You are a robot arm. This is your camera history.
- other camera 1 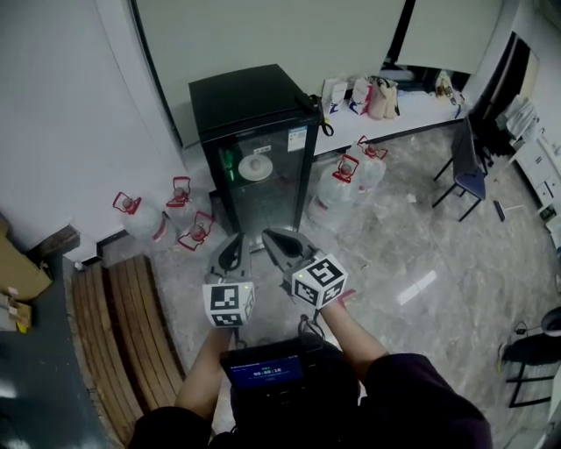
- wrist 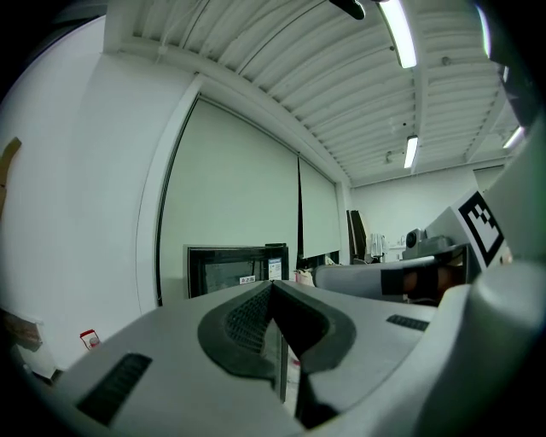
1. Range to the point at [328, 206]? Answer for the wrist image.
about 2.88m
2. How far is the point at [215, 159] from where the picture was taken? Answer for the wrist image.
about 1.13m
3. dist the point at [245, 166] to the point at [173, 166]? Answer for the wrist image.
about 0.74m
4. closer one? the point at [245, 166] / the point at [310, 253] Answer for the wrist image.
the point at [245, 166]
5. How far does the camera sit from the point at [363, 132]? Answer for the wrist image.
about 1.88m
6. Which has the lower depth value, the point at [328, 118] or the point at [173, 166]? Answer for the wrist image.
the point at [173, 166]
